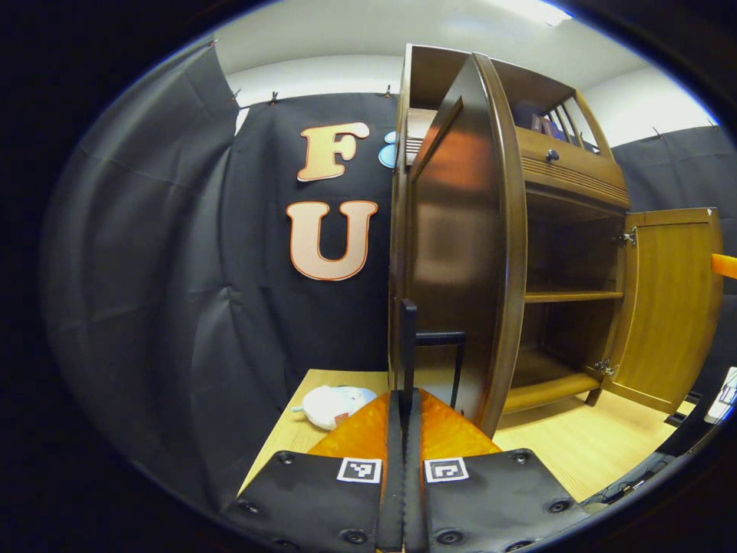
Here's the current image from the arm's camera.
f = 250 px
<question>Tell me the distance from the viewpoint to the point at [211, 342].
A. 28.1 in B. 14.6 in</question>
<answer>A.</answer>
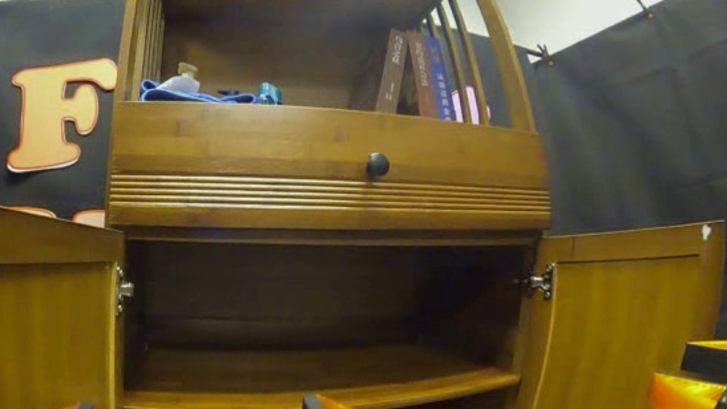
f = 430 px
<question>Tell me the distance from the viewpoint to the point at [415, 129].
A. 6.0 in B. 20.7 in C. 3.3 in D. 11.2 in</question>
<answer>B.</answer>
